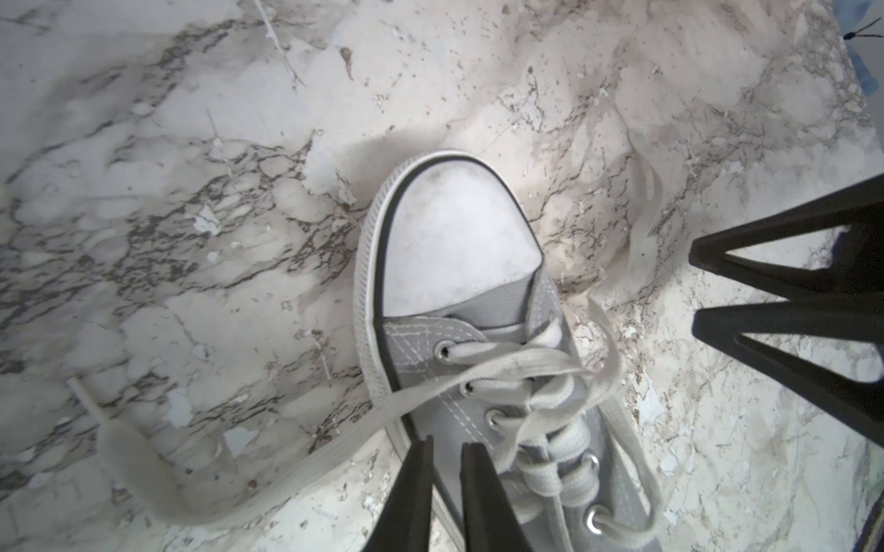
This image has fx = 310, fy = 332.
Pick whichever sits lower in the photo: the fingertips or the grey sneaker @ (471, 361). The fingertips.
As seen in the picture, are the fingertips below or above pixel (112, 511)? Above.
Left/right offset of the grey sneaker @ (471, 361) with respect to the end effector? Right by 0.9 cm.
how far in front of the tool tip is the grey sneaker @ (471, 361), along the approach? 2.1 cm.
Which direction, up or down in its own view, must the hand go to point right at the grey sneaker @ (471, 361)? Up.
